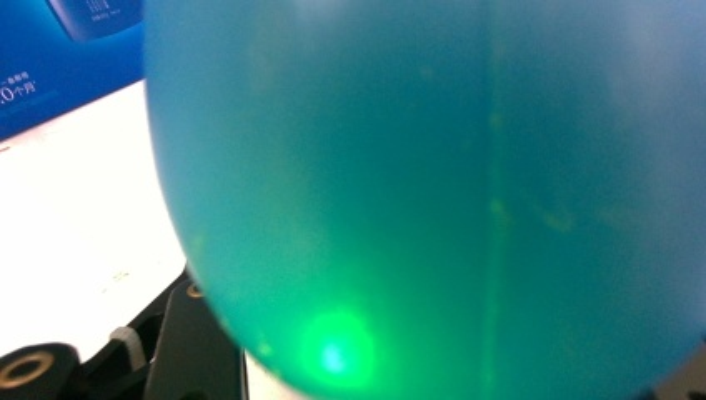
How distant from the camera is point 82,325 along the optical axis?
180 millimetres

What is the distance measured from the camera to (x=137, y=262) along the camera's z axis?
0.203 metres

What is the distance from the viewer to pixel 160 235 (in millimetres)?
215

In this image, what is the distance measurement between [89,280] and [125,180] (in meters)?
0.078

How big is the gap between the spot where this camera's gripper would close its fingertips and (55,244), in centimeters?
21.5

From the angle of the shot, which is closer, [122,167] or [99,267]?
[99,267]

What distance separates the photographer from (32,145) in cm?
28.4

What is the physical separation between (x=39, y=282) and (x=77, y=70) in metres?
0.198

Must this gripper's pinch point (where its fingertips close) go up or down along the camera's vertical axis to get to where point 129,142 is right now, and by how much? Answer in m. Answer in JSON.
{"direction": "up", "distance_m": 0.051}

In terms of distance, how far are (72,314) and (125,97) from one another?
212 millimetres

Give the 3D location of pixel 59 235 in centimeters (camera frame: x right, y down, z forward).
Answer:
(-18.0, 2.2, 22.0)

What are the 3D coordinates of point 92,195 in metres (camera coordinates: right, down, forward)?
(-0.175, -0.002, 0.241)

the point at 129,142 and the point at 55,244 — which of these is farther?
the point at 129,142

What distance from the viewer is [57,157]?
0.892 ft

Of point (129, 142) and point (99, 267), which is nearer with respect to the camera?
point (99, 267)

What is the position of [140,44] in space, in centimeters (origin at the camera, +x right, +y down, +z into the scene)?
(-19.2, -14.1, 32.6)

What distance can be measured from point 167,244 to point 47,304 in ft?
0.210

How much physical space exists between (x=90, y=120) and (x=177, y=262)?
188 millimetres

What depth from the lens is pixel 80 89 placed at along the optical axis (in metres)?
0.313

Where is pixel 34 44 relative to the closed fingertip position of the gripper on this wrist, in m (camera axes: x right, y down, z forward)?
(-0.255, -0.127, 0.166)

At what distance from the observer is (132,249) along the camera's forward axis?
21.0cm

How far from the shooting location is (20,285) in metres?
0.198

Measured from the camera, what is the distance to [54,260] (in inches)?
8.20

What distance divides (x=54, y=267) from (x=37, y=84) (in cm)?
17.9
